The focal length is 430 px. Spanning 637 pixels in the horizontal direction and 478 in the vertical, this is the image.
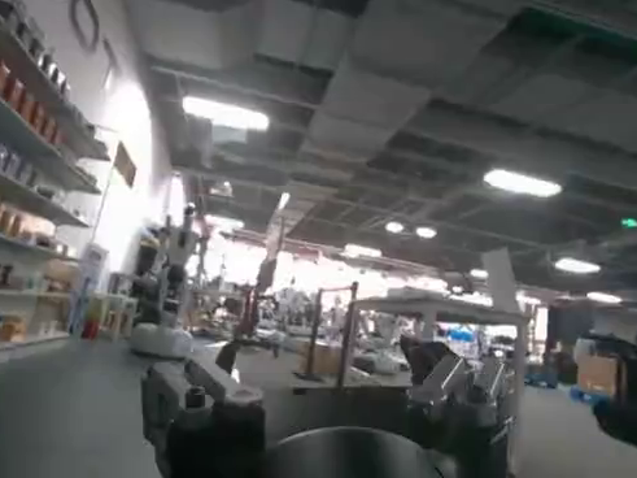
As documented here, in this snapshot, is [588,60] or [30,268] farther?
[588,60]

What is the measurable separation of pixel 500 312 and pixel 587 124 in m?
5.272

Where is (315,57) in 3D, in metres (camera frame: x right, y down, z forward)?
(-0.040, -2.481, 5.937)

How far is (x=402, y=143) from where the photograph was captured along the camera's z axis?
23.210 ft

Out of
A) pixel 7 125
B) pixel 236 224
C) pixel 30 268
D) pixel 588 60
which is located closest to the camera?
pixel 7 125

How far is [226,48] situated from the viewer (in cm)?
577.0

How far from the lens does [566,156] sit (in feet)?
21.089

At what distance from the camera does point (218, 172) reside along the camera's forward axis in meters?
8.951

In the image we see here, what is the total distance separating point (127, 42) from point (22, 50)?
3765 millimetres

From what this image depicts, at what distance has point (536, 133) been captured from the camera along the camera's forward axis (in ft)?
20.955

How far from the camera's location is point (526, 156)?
635.5 centimetres

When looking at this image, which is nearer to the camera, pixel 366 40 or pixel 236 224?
pixel 366 40

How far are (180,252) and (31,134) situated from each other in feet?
8.689

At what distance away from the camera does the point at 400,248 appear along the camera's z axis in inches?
387.47

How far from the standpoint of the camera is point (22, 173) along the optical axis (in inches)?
107.13

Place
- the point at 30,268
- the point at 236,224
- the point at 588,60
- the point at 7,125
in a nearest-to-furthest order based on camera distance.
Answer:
the point at 7,125 → the point at 30,268 → the point at 588,60 → the point at 236,224

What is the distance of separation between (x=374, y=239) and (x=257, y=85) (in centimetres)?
464.4

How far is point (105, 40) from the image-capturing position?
4.891 m

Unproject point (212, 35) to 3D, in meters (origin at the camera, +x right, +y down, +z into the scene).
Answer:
(-1.384, -2.631, 5.556)

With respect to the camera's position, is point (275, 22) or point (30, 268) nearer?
point (30, 268)

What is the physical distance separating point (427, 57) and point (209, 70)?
136.85 inches

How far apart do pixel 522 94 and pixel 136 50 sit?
17.363ft

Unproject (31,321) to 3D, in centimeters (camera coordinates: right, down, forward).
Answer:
(-250.2, 71.7, 361.7)
